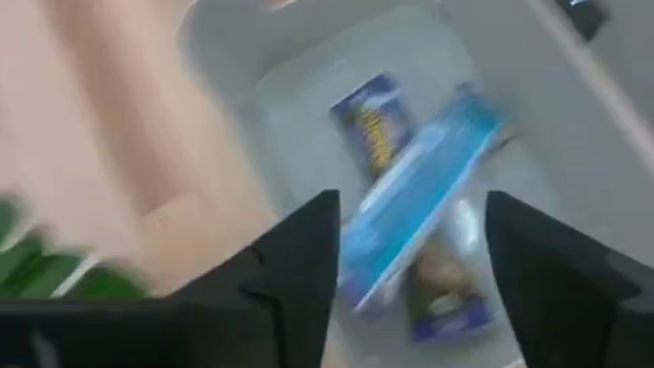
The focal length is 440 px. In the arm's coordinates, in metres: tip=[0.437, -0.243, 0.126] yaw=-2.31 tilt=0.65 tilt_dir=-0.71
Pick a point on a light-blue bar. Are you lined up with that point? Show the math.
Light-blue bar: pixel (417, 204)
Where the gripper would land if lowered vertically: (397, 234)
Error right in the image ≈ 0.011 m
Error up in the image ≈ 0.015 m
Image right, in the arm's axes = (cos(yaw), sin(yaw)) = (cos(-2.31), sin(-2.31)) = (-0.674, -0.739)
Image up, in the arm's axes = (-sin(yaw), cos(yaw)) = (0.739, -0.674)
Move = error right × image right + error up × image up = 0.011 × (-0.674, -0.739) + 0.015 × (0.739, -0.674) = (0.004, -0.018) m
New position = tip + move = (0.437, -0.243) + (0.004, -0.018) = (0.441, -0.261) m
Distance to move = √(0.004² + (-0.018)²) = 0.018 m
Lined up (within 0.02 m)? 0.018 < 0.02, so yes
